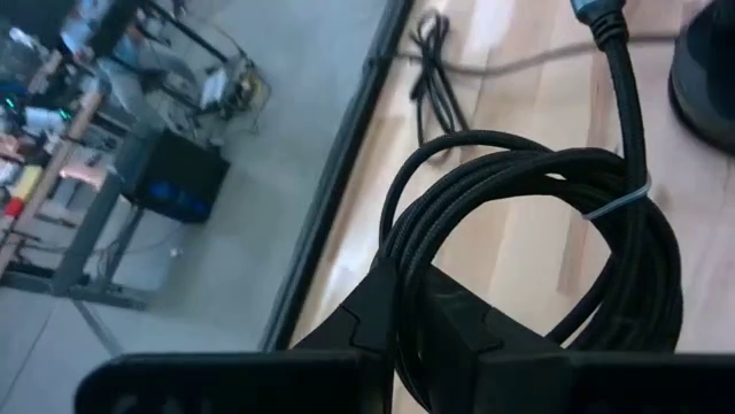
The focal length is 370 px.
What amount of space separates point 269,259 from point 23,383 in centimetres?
348.8

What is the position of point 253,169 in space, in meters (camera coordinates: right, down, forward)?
(-0.760, -0.264, 2.404)

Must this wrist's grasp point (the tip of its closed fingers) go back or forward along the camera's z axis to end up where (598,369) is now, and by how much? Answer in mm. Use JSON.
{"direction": "back", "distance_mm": 75}

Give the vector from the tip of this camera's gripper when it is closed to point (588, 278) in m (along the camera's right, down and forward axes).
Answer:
(0.128, 0.024, 0.125)

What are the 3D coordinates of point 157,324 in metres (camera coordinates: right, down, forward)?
(-1.387, 0.744, 2.404)

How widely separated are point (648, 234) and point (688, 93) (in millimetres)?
176

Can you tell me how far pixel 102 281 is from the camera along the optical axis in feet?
8.139

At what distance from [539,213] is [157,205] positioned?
2436 millimetres

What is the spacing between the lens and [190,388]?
0.115ft

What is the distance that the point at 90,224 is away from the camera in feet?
7.230

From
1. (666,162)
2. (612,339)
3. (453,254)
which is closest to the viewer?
(612,339)

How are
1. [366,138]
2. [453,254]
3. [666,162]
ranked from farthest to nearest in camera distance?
[366,138]
[453,254]
[666,162]

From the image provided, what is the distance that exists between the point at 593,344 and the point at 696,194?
0.594 ft

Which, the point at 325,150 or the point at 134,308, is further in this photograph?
the point at 134,308

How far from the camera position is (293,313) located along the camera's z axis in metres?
0.381

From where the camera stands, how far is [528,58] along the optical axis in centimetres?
32.7

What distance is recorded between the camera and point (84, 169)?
139.98 inches

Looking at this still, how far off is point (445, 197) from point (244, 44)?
3777 mm

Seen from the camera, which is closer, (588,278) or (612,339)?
(612,339)

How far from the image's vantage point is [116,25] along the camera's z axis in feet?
7.509

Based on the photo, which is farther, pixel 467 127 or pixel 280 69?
pixel 280 69

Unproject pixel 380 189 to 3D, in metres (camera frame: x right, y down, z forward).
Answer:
(0.010, -0.022, 0.381)

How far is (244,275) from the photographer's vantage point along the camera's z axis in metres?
2.033

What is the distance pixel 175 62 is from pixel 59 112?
101.0 cm

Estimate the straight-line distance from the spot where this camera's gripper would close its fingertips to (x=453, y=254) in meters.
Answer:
0.202

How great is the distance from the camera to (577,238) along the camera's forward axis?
248 mm

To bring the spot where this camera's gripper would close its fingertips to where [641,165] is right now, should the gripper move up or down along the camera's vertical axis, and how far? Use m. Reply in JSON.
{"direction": "up", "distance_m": 0.031}
